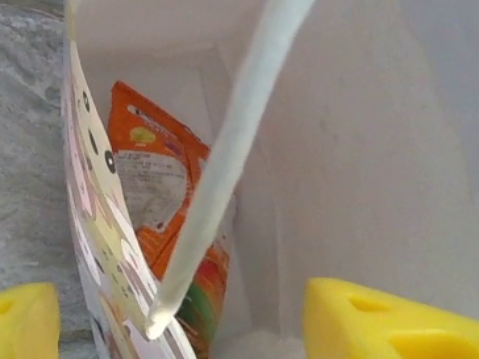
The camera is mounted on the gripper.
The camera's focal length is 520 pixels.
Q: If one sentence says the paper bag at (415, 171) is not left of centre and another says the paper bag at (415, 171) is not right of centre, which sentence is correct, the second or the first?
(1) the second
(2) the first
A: 2
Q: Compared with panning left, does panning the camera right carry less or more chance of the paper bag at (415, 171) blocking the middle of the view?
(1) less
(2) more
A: 2
